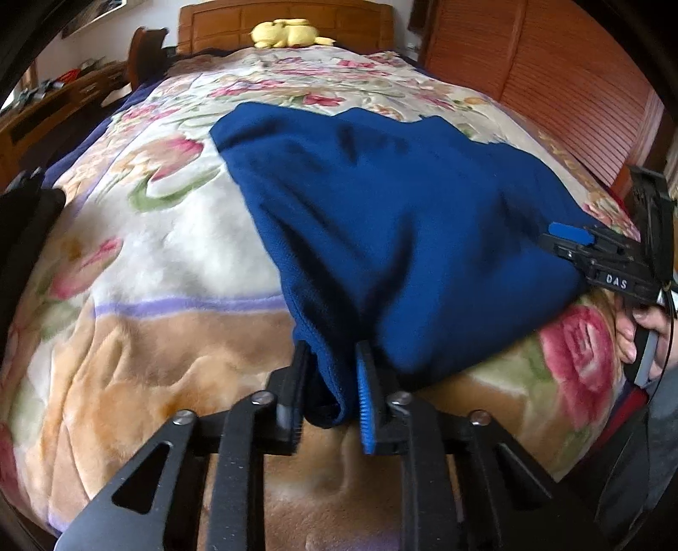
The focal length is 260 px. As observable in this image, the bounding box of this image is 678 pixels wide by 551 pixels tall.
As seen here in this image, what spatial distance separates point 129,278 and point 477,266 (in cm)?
23.5

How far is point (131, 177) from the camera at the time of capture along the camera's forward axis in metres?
0.23

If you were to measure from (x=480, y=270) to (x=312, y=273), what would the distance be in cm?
10.1

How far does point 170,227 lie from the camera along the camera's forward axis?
18.4cm

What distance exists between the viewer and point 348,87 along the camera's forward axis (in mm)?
541

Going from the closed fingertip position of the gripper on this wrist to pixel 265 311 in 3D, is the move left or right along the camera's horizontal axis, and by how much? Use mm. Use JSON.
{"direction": "left", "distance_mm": 39}

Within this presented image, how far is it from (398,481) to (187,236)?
20.9 cm

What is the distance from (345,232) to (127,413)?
0.16 m

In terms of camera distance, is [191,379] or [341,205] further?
[341,205]

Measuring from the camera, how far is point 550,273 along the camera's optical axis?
0.14 meters

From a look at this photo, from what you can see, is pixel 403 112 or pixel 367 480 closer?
pixel 367 480

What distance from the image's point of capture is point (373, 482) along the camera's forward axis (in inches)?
3.51

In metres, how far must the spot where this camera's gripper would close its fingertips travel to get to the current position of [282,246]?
0.06

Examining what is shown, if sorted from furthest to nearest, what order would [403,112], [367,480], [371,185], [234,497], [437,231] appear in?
1. [403,112]
2. [371,185]
3. [437,231]
4. [367,480]
5. [234,497]

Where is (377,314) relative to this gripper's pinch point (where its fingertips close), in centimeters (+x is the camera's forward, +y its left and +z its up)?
(0.1, -2.3, 1.9)

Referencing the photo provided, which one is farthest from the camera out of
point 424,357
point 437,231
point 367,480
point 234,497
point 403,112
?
point 403,112

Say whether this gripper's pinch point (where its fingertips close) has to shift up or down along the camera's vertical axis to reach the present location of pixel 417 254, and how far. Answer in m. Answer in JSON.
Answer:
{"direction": "up", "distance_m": 0.053}

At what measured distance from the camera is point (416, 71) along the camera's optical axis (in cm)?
101.4

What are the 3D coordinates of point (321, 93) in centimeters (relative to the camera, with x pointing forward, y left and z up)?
(47.0, 2.4, 42.5)

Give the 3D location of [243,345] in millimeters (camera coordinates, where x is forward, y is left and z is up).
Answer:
(130, 47, -32)

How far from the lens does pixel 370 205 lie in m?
0.18

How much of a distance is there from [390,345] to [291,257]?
0.215ft

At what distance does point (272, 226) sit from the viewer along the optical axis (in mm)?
146

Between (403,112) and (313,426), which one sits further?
(403,112)

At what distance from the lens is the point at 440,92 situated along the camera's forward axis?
64.5 cm

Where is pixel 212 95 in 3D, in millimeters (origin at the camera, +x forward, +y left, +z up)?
(467, 295, 465)

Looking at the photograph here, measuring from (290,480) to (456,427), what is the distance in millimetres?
72
